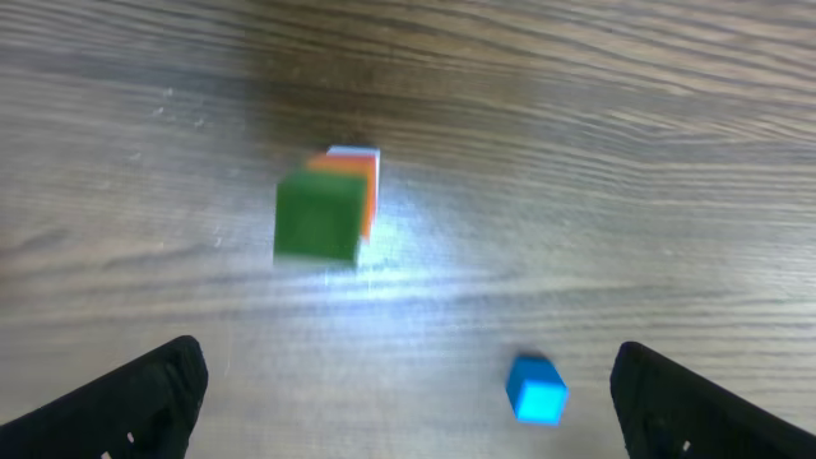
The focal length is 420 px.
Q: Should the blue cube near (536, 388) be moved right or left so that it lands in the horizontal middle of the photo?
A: left
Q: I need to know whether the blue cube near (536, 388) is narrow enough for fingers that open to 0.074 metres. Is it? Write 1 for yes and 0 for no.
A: 1
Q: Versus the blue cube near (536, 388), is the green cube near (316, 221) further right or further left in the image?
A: left
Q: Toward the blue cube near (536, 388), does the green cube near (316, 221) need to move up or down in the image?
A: down
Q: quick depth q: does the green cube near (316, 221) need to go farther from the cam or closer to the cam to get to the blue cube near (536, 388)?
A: farther
